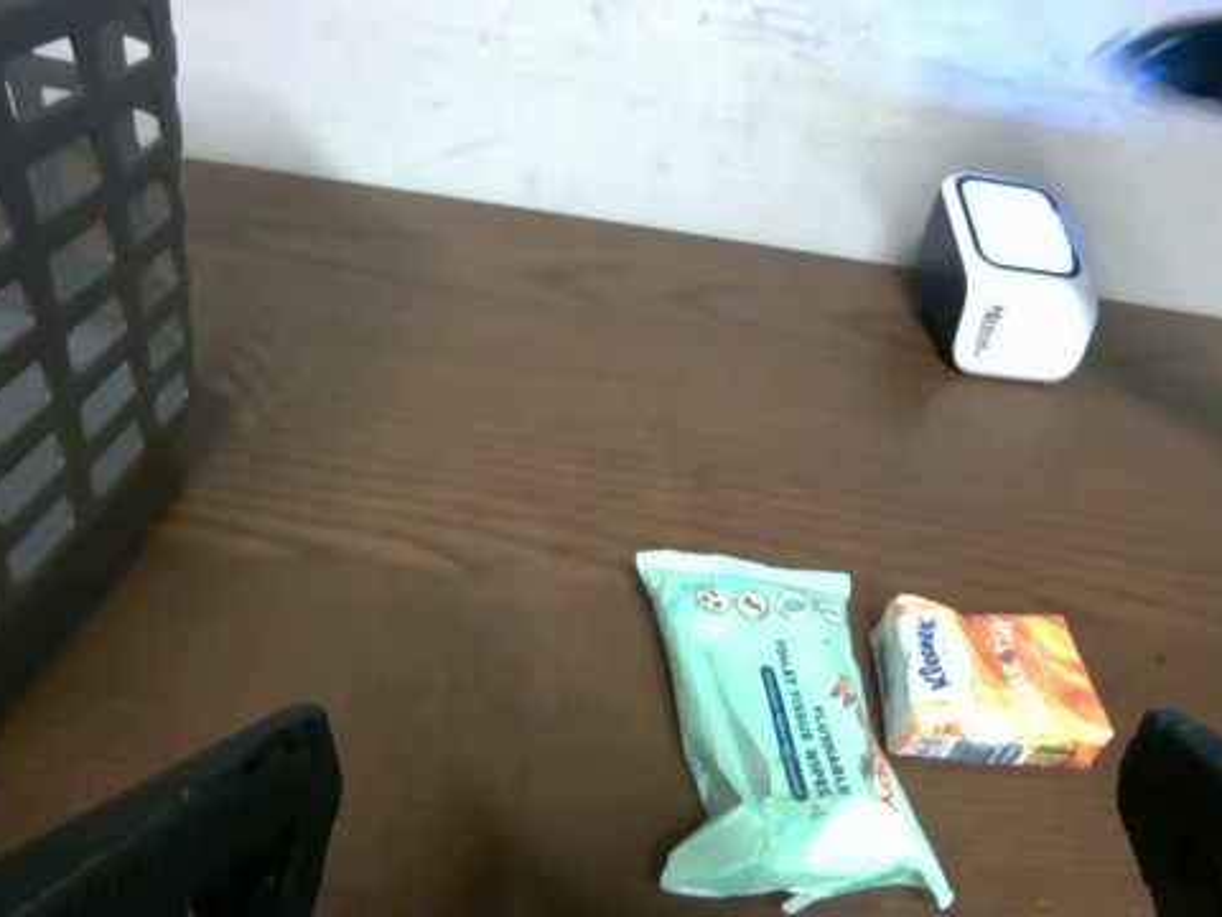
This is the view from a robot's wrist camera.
How far should the jaws open to grab the small orange-white packet at 991,701?
(A) 0.8 cm
(B) 2.7 cm
(C) 5.2 cm
(D) 1.5 cm
C
Could you estimate how far the small orange-white packet at 991,701 is from the camera?
(A) 55.0 cm
(B) 27.6 cm
(C) 19.5 cm
(D) 38.9 cm
B
What distance is there between the small orange-white packet at 991,701 and the wipes packet at 810,831?
(A) 4.7 cm
(B) 8.3 cm
B
